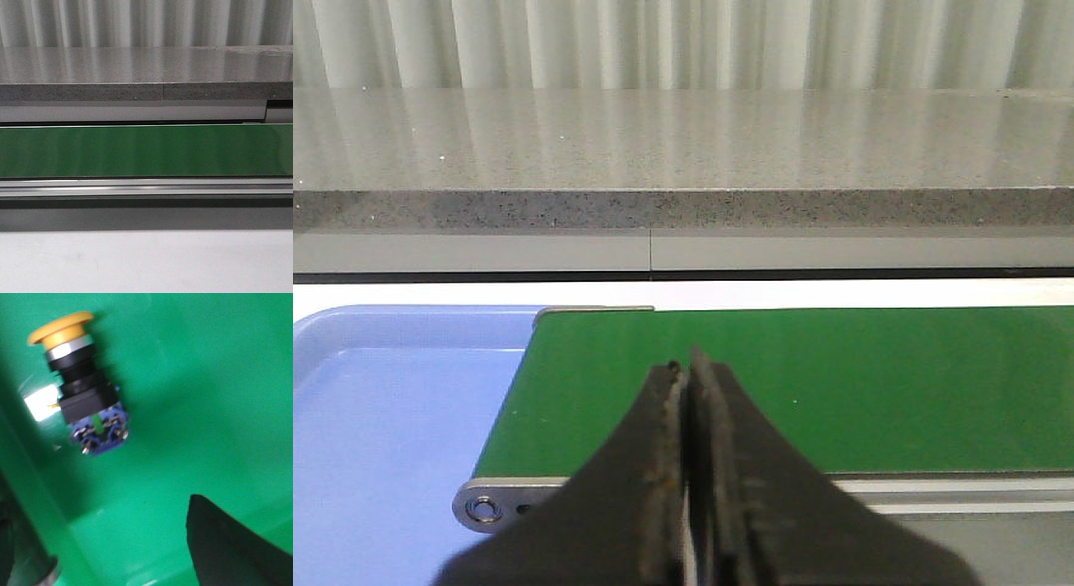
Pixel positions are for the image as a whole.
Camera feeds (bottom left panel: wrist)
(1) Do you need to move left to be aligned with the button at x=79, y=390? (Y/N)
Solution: Y
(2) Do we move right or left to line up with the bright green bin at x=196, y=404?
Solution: right
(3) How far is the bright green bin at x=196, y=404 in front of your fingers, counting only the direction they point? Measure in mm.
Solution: ~111 mm
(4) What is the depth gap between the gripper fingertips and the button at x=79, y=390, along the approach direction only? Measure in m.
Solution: ~0.082 m
